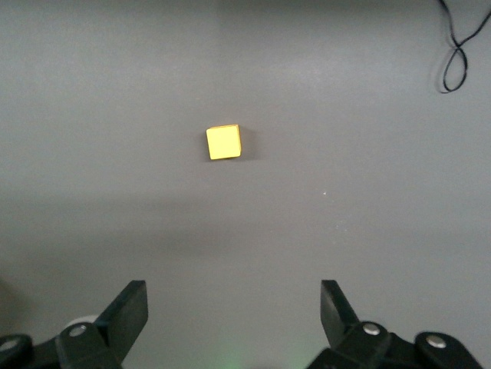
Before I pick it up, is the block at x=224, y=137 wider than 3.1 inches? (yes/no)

No.

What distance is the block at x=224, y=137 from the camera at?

About 19.4 inches.

